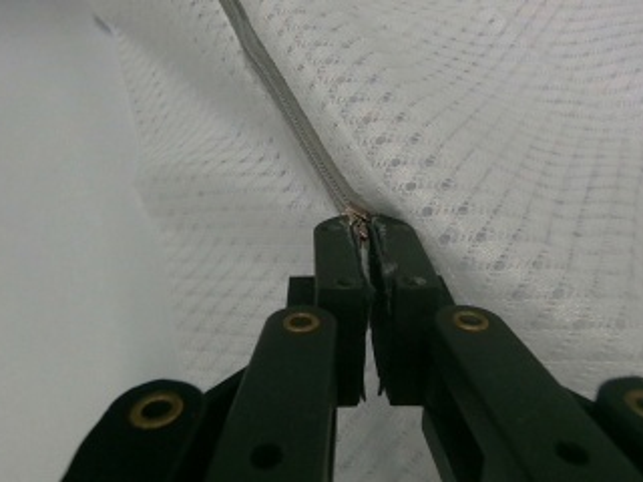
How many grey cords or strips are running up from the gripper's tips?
Just one.

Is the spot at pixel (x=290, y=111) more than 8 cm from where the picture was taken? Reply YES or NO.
YES

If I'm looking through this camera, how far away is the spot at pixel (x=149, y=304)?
Around 15.8 cm.

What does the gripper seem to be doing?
It seems to be gripping the end of something thin and grey lying on white fabric.

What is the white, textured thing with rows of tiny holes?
It is a piece of white mesh fabric.

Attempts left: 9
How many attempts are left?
There are 9 attempts left.

